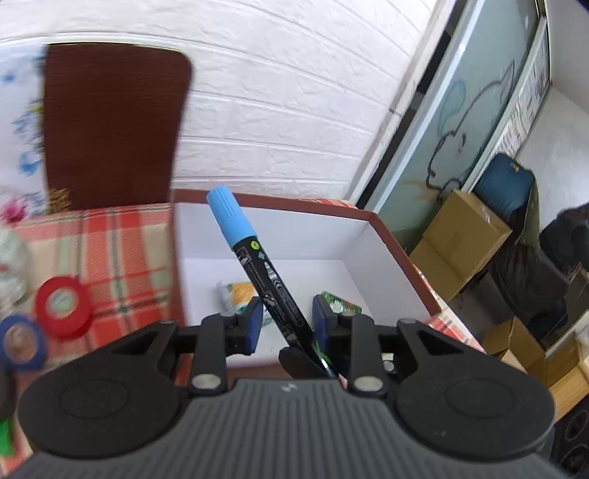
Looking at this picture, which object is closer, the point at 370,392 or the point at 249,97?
the point at 370,392

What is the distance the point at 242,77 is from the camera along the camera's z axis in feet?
1.225

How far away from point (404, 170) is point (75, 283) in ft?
2.860

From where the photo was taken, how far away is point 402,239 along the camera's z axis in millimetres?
1218

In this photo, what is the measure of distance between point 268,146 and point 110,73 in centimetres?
31.8

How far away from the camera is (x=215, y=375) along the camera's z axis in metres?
0.063

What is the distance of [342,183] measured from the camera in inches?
27.64

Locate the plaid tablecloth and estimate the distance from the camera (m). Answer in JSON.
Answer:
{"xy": [110, 239], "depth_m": 0.307}

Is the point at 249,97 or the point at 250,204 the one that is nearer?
the point at 250,204

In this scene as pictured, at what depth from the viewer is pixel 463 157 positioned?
1.021 meters

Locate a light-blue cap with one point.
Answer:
(230, 216)

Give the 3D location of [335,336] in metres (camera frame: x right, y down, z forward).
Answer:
(0.018, 0.036, 0.097)

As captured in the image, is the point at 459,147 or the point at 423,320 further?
the point at 459,147

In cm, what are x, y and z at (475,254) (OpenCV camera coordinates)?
(83.9, 7.3, 100.9)

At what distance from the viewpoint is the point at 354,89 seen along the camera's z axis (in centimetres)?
50.5

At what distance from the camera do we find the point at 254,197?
306mm

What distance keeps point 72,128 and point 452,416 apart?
0.419 metres

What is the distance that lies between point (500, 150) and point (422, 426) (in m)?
1.826

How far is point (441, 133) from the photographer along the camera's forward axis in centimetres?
78.3
